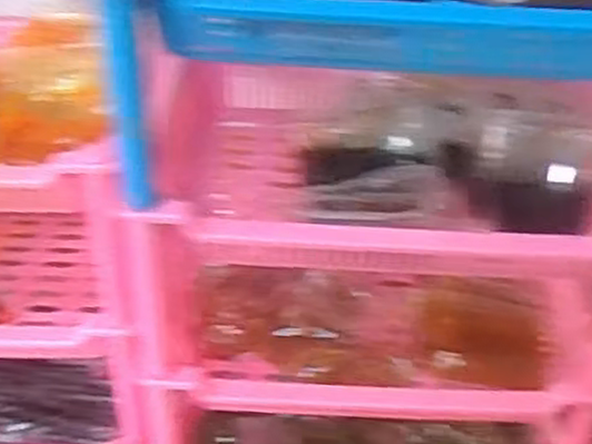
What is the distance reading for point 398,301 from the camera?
1.991 ft

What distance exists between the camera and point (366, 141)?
0.521 m

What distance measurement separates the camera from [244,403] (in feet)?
1.804

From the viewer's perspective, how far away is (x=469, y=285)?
0.592 m

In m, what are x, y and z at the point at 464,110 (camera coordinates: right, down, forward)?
(0.109, -0.072, 0.522)

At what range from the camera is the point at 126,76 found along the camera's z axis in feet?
1.292

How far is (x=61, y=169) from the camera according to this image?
1.568ft

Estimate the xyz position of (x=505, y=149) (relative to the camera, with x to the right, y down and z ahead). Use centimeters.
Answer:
(12.7, -4.4, 48.9)

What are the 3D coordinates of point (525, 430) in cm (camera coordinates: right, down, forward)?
(18.1, 16.0, 66.1)

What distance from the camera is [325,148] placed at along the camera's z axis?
1.707 ft

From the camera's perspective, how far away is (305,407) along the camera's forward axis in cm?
55.8

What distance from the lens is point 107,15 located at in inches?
14.49
